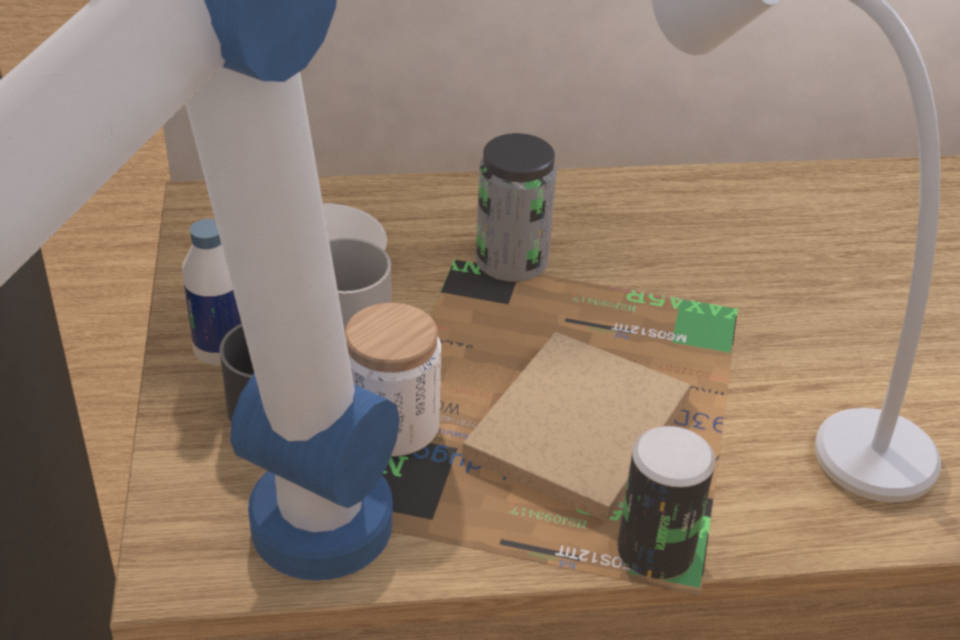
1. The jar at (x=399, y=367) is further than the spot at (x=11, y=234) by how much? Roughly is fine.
491 mm.
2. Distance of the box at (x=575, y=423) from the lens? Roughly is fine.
1180 mm.
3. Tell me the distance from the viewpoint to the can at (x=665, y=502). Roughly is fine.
1004 mm.
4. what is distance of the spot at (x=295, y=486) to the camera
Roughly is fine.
1019 mm.
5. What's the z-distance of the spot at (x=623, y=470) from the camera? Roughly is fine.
1136 mm.
